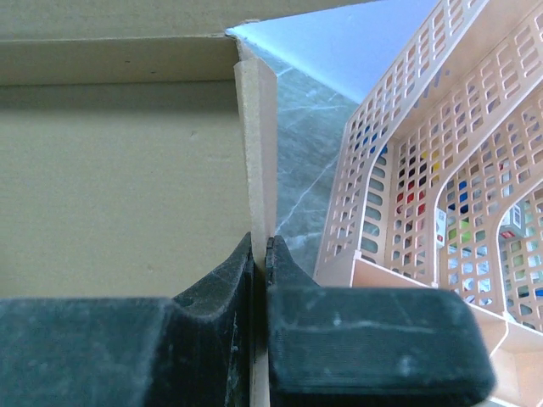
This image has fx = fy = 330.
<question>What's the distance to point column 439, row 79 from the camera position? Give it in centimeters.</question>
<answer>40.5 cm</answer>
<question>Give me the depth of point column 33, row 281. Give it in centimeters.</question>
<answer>17.7 cm</answer>
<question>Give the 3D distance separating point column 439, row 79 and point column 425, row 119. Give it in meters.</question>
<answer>0.054 m</answer>
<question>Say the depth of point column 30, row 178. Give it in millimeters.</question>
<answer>180 mm</answer>
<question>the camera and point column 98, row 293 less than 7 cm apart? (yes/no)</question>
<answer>No</answer>
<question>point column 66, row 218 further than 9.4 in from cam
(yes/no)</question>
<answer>No</answer>
